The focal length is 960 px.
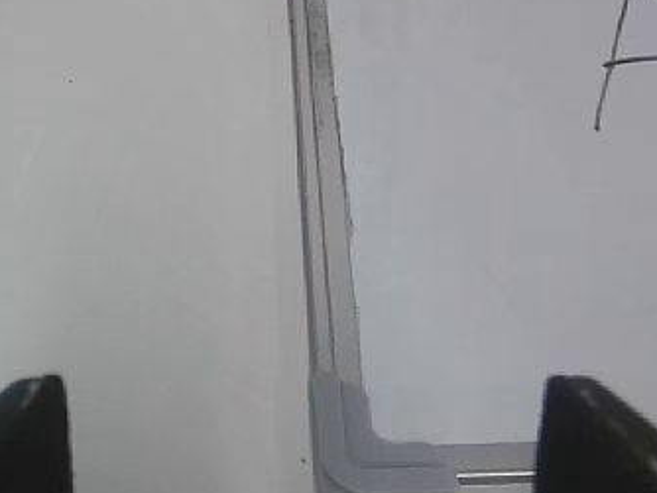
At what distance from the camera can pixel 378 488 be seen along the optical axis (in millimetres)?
346

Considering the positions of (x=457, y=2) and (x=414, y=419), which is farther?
(x=457, y=2)

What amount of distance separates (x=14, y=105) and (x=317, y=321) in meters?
0.192

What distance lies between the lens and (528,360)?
379 millimetres

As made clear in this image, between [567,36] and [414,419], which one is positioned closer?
[414,419]

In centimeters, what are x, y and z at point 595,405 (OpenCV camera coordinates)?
(2.9, 1.7, 10.9)

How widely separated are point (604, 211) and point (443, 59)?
110 mm

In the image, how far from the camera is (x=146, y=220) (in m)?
0.420

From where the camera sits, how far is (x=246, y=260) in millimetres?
409

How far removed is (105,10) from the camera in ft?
1.636

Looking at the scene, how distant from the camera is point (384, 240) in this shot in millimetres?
411

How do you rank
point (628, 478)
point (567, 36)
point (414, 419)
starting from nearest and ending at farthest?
1. point (628, 478)
2. point (414, 419)
3. point (567, 36)

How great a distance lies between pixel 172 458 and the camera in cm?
35.9

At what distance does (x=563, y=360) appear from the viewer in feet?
1.244

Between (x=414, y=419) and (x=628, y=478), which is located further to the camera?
(x=414, y=419)

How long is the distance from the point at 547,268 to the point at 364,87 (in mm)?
126

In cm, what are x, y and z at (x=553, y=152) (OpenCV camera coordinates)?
(10.0, -4.2, 43.8)

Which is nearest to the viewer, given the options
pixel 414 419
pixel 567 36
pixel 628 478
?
pixel 628 478

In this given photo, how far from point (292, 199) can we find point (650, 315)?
0.502 feet

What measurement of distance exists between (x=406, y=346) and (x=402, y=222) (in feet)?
0.196

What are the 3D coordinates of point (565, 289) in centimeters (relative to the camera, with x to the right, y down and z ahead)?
(9.4, 1.7, 39.7)

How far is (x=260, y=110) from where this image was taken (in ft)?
1.499

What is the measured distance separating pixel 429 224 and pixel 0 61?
9.18 inches
